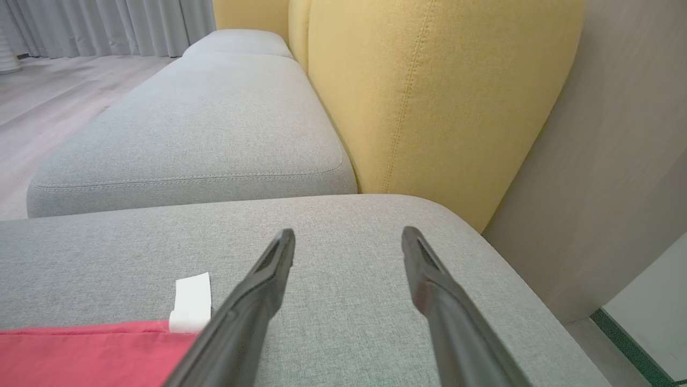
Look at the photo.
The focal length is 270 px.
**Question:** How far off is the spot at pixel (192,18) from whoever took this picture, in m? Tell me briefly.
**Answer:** 2.648 metres from the camera.

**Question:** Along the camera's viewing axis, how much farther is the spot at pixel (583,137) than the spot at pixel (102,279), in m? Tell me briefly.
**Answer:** The gap is 0.207 metres.

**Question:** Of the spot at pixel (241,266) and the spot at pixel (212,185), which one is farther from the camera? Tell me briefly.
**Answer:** It would be the spot at pixel (212,185).

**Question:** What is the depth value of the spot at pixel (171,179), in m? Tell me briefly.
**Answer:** 0.413 metres from the camera.

